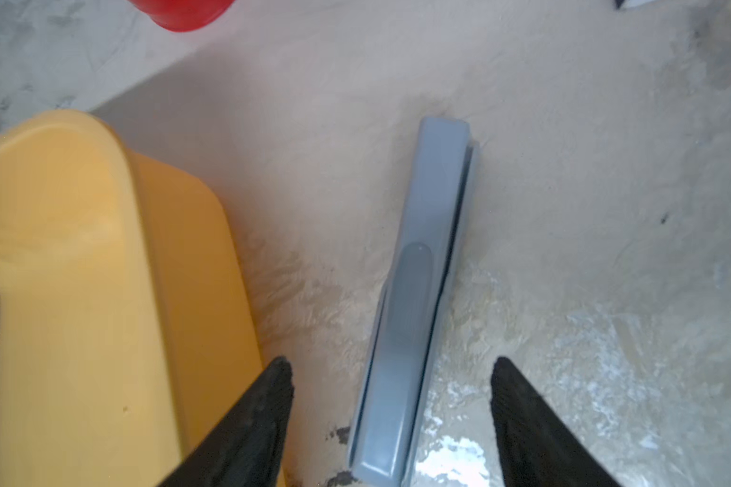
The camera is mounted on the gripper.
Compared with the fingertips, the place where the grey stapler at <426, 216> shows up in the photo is higher.
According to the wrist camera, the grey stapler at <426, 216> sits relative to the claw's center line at 2.7 cm up.
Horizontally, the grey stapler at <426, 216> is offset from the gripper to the right.
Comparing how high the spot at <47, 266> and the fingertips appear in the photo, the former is higher.
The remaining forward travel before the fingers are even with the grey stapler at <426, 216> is 4.8 cm.
